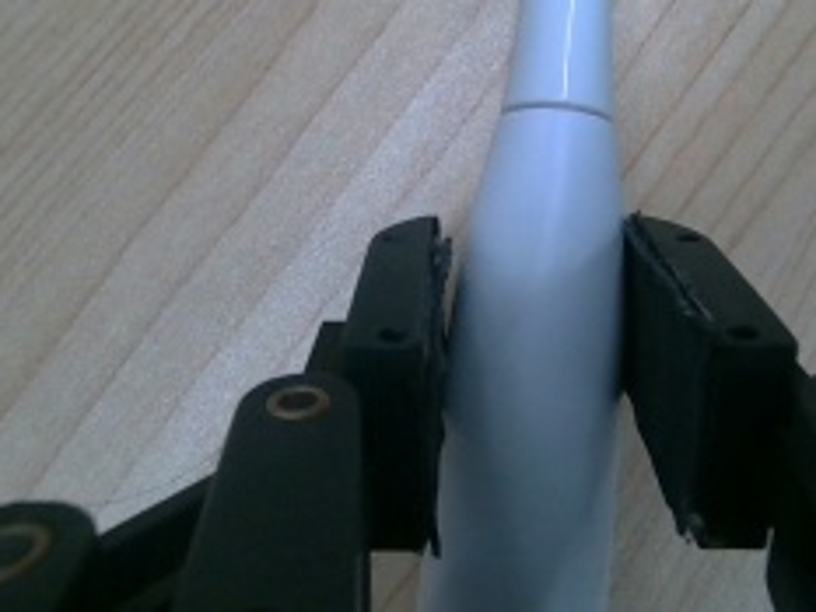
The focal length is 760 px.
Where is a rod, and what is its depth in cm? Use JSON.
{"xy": [513, 592], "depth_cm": 8.4}
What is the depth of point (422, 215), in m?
0.12
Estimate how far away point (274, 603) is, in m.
0.05
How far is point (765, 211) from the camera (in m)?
0.12
